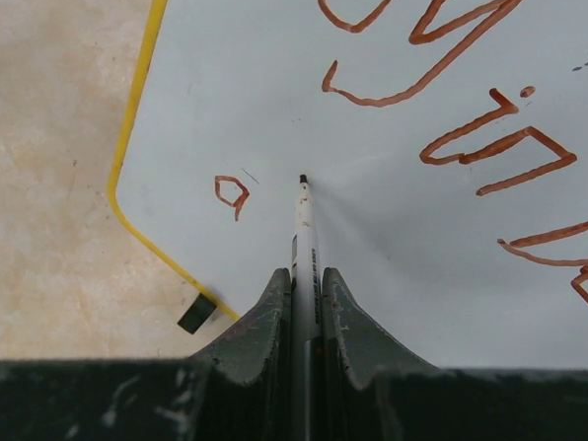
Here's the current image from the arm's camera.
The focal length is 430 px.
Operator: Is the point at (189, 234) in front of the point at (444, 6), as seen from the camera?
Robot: nope
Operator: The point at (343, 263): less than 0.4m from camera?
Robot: yep
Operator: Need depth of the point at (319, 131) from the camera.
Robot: About 0.169m.
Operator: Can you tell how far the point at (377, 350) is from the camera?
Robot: I'd estimate 0.078m.
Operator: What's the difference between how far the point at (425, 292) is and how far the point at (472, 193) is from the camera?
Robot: The point at (425, 292) sits 0.036m further back.
